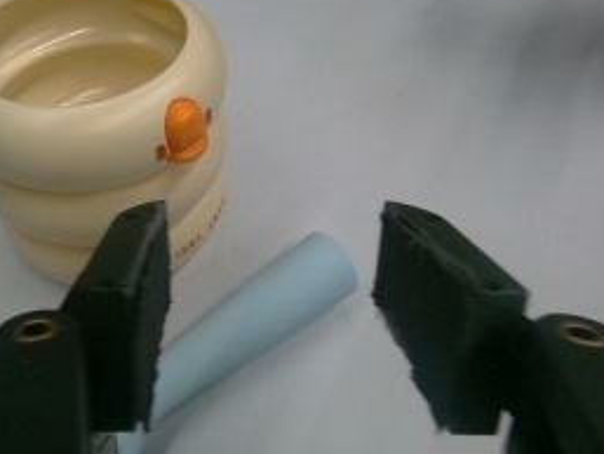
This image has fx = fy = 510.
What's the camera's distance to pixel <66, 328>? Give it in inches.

Around 2.6 in.

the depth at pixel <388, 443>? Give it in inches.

Around 8.0 in.

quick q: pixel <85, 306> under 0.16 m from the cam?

Yes.

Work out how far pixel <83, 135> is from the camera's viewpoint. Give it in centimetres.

Around 14.8 cm.

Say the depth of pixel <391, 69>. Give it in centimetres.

Around 34.0 cm.

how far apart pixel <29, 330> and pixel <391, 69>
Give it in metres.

Around 0.312 m.

